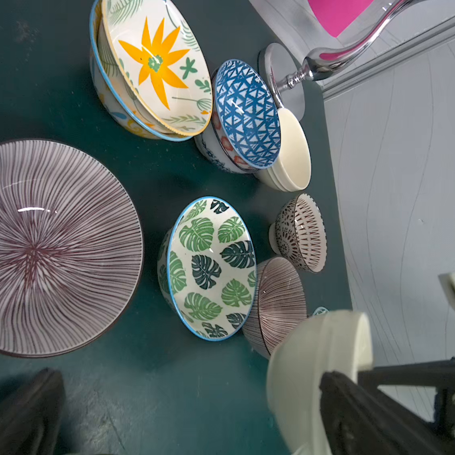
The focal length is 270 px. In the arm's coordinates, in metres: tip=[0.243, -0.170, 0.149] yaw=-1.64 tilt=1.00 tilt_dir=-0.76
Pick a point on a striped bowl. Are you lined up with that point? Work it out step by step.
Striped bowl: at (31, 238)
Where the gripper would land, going straight down: (53, 345)
Offset right in the image ≈ -0.027 m
Offset up in the image ≈ 0.067 m
Image right, in the arm's axes = (cos(yaw), sin(yaw)) = (cos(-1.64), sin(-1.64)) = (-0.069, -0.998)
Image up, in the arm's axes = (-sin(yaw), cos(yaw)) = (0.998, -0.069)
Move = offset right × image right + offset up × image up = -0.027 × (-0.069, -0.998) + 0.067 × (0.998, -0.069) = (0.069, 0.022) m
Target = tip + move = (0.243, -0.170) + (0.069, 0.022) = (0.312, -0.148) m
Length of the move = √(0.069² + 0.022²) = 0.072 m
Lined up (within 0.02 m)? 0.072 ≥ 0.02, so no
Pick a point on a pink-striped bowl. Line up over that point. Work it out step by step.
Pink-striped bowl: at (278, 312)
Where the gripper would land, going straight down: (53, 345)
Offset right in the image ≈ 0.264 m
Offset up in the image ≈ 0.017 m
Image right, in the arm's axes = (cos(yaw), sin(yaw)) = (cos(-1.64), sin(-1.64)) = (-0.069, -0.998)
Image up, in the arm's axes = (-sin(yaw), cos(yaw)) = (0.998, -0.069)
Move = offset right × image right + offset up × image up = 0.264 × (-0.069, -0.998) + 0.017 × (0.998, -0.069) = (-0.001, -0.265) m
Target = tip + move = (0.243, -0.170) + (-0.001, -0.265) = (0.242, -0.435) m
Length of the move = √((-0.001)² + (-0.265)²) = 0.265 m
Lined up before moving (within 0.02 m)? 0.265 ≥ 0.02, so no
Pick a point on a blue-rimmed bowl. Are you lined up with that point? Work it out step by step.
Blue-rimmed bowl: at (205, 266)
Where the gripper would land, going straight down: (53, 345)
Offset right in the image ≈ 0.143 m
Offset up in the image ≈ 0.064 m
Image right, in the arm's axes = (cos(yaw), sin(yaw)) = (cos(-1.64), sin(-1.64)) = (-0.069, -0.998)
Image up, in the arm's axes = (-sin(yaw), cos(yaw)) = (0.998, -0.069)
Move = offset right × image right + offset up × image up = 0.143 × (-0.069, -0.998) + 0.064 × (0.998, -0.069) = (0.054, -0.147) m
Target = tip + move = (0.243, -0.170) + (0.054, -0.147) = (0.297, -0.317) m
Length of the move = √(0.054² + (-0.147)²) = 0.157 m
Lined up (within 0.02 m)? 0.157 ≥ 0.02, so no
